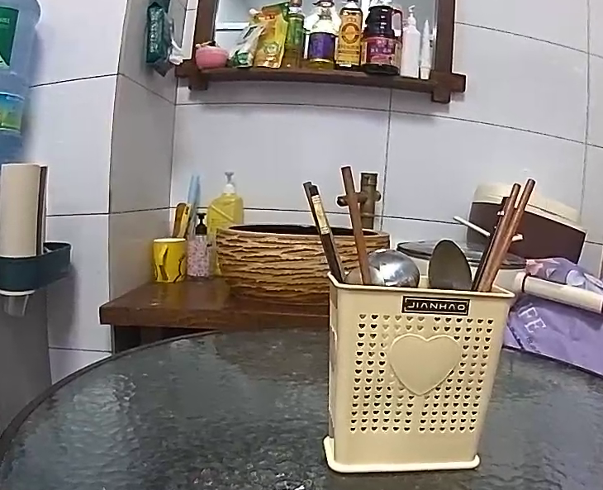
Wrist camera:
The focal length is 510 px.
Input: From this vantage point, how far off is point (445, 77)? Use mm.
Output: Point (445, 77) sits about 1299 mm away.
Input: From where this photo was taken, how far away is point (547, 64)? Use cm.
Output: 132.9 cm.
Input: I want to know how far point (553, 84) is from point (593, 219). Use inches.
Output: It comes to 16.8 in.
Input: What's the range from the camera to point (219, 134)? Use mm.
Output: It's about 1404 mm away.
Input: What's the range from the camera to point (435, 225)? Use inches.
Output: Somewhere near 54.8 in.
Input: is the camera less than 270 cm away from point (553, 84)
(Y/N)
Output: Y
